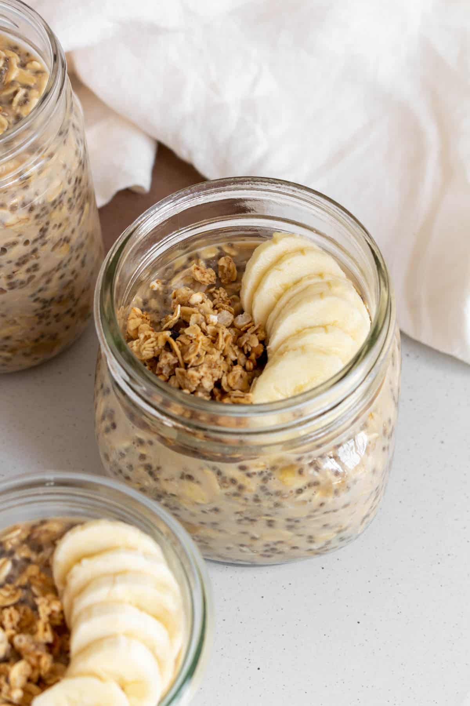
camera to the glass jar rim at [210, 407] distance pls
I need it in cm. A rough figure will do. 36 cm
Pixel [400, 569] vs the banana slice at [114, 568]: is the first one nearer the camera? no
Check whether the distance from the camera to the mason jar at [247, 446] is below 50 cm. yes
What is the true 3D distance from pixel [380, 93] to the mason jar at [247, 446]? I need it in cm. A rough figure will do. 19 cm
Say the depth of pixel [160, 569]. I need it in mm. 357 mm
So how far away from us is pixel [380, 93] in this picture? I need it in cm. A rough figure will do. 51 cm
